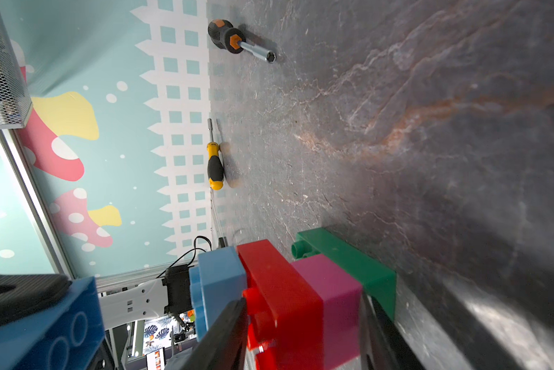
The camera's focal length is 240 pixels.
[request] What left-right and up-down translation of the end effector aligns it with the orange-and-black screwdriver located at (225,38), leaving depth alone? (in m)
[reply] left 0.089 metres; up 0.106 metres
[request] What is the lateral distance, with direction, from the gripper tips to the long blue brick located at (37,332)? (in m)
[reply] left 0.095 metres
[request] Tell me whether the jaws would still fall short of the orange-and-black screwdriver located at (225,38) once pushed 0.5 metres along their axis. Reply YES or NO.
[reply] NO
